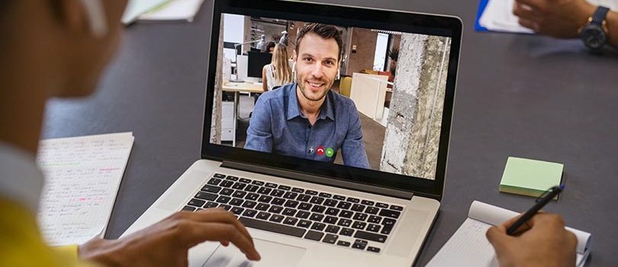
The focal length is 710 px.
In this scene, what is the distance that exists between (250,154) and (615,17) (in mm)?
961

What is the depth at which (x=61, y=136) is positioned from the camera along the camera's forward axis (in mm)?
1266

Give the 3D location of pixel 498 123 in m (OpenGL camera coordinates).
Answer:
(0.36, 0.02, -1.34)

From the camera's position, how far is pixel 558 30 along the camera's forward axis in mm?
1656

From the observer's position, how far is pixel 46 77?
0.48 metres

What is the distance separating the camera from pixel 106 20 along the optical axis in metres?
0.52

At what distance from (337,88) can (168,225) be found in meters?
0.33

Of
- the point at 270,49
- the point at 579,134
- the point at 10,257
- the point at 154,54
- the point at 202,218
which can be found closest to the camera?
the point at 10,257

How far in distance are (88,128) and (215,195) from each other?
37cm

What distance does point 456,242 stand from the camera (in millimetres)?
979

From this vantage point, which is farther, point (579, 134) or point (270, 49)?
point (579, 134)

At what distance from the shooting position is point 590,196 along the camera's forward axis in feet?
3.65

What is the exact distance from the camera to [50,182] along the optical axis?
1102 millimetres

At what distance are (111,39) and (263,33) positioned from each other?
0.59 metres

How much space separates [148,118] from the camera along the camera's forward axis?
53.4 inches

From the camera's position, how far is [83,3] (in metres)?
0.47

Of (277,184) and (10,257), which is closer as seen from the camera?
(10,257)

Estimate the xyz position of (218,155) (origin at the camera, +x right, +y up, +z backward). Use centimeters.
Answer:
(-15, -4, -115)

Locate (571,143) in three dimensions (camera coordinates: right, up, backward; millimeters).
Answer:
(470, -18, -1265)

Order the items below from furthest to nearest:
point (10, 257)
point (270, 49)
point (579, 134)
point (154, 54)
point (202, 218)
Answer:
point (154, 54), point (579, 134), point (270, 49), point (202, 218), point (10, 257)

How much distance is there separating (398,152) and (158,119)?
0.53m

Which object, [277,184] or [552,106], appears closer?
[277,184]

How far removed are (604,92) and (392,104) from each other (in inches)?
23.8
